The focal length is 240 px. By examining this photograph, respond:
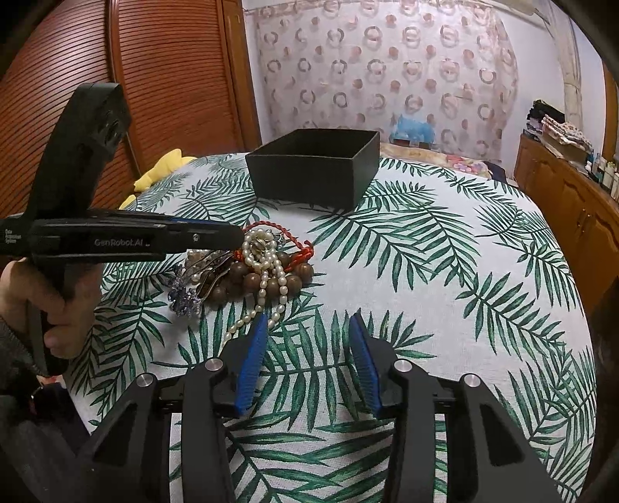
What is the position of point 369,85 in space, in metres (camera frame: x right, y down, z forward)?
(0.512, -1.473, 1.557)

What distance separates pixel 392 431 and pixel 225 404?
8.7 centimetres

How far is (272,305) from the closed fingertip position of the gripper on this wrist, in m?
0.04

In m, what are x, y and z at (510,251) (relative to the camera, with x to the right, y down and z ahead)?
(0.196, -0.009, 0.169)

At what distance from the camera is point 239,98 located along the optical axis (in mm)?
1188

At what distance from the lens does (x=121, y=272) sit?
8.37 inches

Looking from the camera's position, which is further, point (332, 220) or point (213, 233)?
point (332, 220)

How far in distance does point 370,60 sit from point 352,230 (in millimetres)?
2056

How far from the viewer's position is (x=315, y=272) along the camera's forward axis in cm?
18.3

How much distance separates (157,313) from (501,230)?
0.34 meters

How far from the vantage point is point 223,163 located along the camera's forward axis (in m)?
0.43

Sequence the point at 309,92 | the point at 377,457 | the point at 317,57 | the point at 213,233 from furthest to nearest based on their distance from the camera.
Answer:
the point at 309,92
the point at 317,57
the point at 213,233
the point at 377,457

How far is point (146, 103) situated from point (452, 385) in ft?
4.01

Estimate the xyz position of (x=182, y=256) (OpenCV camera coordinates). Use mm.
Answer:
(-128, -5, 220)

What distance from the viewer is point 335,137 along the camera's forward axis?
30.7 centimetres

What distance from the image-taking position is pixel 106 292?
192 millimetres

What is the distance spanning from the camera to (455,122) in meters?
1.43

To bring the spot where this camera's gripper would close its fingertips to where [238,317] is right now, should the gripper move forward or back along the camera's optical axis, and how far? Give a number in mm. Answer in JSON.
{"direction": "forward", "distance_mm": 30}

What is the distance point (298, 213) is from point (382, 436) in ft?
0.70

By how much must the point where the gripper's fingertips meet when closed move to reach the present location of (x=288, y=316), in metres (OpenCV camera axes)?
(-0.015, 0.000, 0.027)

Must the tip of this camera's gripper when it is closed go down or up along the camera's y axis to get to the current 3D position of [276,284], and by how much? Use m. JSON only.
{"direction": "up", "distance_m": 0.020}

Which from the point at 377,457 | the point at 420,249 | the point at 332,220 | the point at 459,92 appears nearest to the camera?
the point at 377,457

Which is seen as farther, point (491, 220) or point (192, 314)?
point (491, 220)

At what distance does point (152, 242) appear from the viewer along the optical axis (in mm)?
96

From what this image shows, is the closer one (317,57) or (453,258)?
(453,258)

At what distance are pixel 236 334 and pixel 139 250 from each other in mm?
86

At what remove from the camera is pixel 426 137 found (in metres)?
1.58
